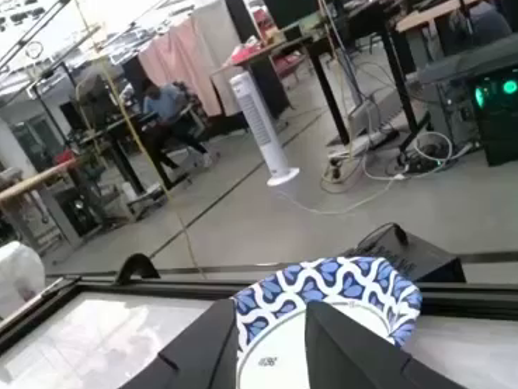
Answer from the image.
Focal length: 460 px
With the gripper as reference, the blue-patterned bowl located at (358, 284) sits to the right.
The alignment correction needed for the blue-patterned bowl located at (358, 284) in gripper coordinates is 7.7 cm to the right and 7.5 cm down.
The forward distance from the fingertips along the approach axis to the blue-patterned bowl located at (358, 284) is 17.4 cm.
